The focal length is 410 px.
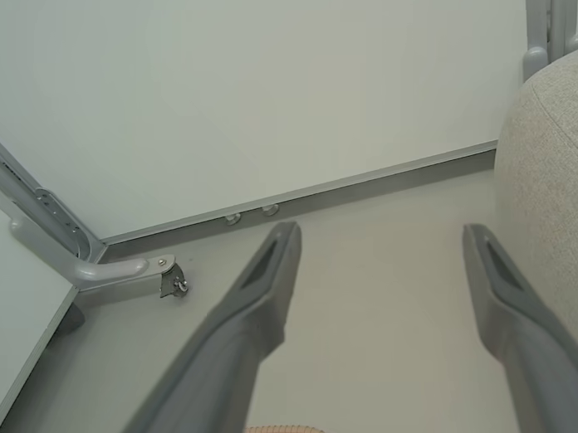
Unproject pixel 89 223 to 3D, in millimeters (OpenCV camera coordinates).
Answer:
(-458, 17, 1049)

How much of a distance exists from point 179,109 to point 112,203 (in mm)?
314

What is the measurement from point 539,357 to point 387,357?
58.1 centimetres

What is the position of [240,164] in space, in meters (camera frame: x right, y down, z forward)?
(-0.094, -0.107, 0.873)

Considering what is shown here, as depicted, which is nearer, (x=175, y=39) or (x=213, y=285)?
(x=175, y=39)

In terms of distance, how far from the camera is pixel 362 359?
2.029 ft

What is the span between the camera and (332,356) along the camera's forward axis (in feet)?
2.12

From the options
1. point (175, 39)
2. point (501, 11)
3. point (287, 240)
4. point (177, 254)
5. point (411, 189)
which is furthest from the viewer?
point (177, 254)

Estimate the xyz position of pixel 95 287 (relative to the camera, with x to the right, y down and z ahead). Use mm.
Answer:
(-405, 152, 952)

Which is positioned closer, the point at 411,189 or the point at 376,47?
the point at 376,47

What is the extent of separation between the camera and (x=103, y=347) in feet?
2.98

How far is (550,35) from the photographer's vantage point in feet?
2.00

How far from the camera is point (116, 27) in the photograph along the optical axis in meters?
0.73

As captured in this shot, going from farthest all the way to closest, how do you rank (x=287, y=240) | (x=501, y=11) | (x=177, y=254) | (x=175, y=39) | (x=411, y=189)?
(x=177, y=254) > (x=411, y=189) > (x=175, y=39) > (x=501, y=11) > (x=287, y=240)

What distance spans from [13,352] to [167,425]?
89.6cm

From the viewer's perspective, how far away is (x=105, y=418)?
29.97 inches

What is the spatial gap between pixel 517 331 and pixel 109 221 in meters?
1.07

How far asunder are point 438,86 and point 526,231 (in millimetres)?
424

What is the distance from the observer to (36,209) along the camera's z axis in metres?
0.98

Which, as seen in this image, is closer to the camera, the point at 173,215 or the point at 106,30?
the point at 106,30

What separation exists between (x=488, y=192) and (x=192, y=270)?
0.67m

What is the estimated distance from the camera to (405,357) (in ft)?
1.92

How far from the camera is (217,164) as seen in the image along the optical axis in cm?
88.1
